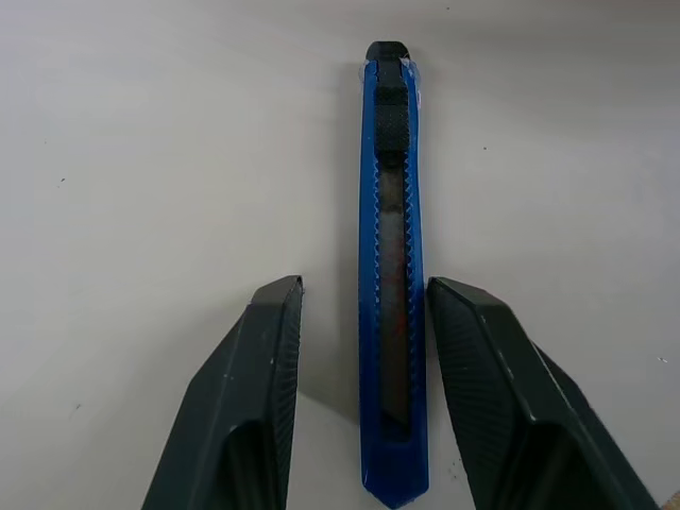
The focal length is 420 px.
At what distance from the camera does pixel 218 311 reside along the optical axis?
99 millimetres

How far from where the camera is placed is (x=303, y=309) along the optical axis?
100 mm

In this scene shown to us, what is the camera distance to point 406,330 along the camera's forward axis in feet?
0.308

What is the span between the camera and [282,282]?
3.95 inches

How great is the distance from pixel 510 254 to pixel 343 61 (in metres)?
0.073

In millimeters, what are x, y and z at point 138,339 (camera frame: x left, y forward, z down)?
(47, 97, 19)

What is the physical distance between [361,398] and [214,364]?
3.6 cm

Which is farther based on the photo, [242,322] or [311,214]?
[311,214]

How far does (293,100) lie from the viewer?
0.391 feet

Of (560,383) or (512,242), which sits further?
(512,242)

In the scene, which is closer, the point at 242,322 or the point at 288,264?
the point at 242,322

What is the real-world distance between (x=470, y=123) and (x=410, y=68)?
0.022 m

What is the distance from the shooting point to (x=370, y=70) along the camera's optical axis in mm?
114

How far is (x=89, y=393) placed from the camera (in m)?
0.092

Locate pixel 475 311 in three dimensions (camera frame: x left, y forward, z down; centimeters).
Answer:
(-2.6, 7.9, 1.0)

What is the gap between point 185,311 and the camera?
0.326 ft

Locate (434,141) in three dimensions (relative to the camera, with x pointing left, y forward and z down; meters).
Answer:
(-0.026, 0.114, -0.031)

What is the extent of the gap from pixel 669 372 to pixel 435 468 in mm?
60

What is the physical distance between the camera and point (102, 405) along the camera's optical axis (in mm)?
91

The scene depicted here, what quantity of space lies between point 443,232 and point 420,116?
3.5cm

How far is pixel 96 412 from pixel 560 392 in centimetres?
9.2
